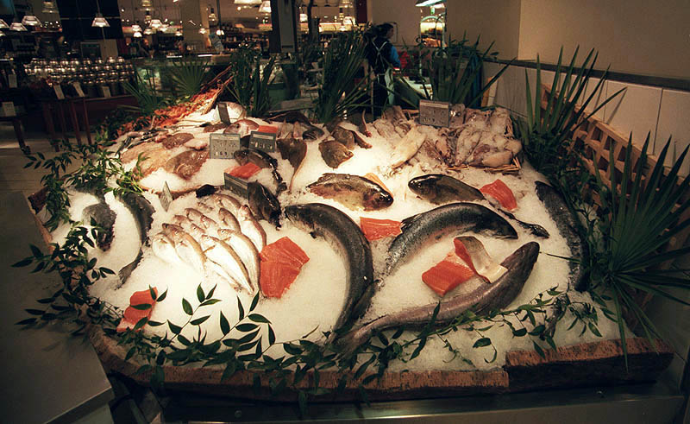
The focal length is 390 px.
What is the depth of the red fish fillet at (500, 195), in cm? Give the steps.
Edge pixels: (484, 185), (517, 207)
True size ≈ 20.5 cm
Size in pixels = √((517 − 484)² + (207 − 185)²) = 40 px
Depth = focal length × true size ÷ size in pixels = 390 × 20.5 ÷ 40 = 199.9 cm
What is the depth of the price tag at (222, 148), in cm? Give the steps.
Edge pixels: (208, 146), (241, 146)
True size ≈ 21.5 cm
Size in pixels = 241 − 208 = 33 px
Depth = focal length × true size ÷ size in pixels = 390 × 21.5 ÷ 33 = 254.1 cm
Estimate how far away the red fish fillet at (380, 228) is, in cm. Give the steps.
Edge pixels: (360, 227), (401, 231)
True size ≈ 19.0 cm
Size in pixels = √((401 − 360)² + (231 − 227)²) = 41 px
Depth = focal length × true size ÷ size in pixels = 390 × 19.0 ÷ 41 = 180.7 cm
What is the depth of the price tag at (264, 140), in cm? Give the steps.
Edge pixels: (249, 141), (276, 141)
True size ≈ 17.7 cm
Size in pixels = 276 − 249 = 27 px
Depth = focal length × true size ÷ size in pixels = 390 × 17.7 ÷ 27 = 255.7 cm
